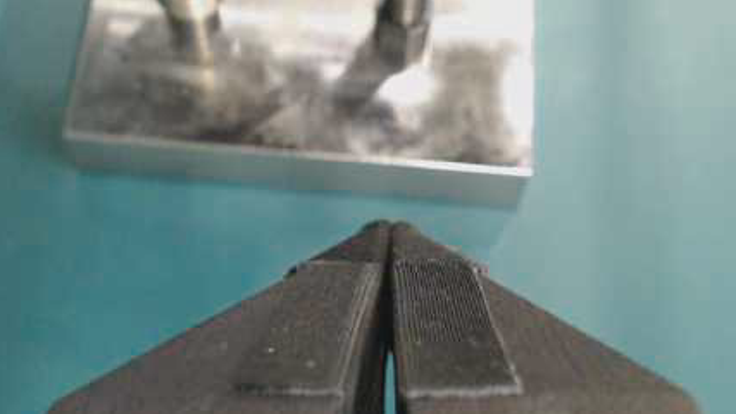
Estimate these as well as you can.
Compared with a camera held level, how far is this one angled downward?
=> 63 degrees
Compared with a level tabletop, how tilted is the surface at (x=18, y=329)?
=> 0 degrees
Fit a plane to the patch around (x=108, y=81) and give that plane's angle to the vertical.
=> 89 degrees
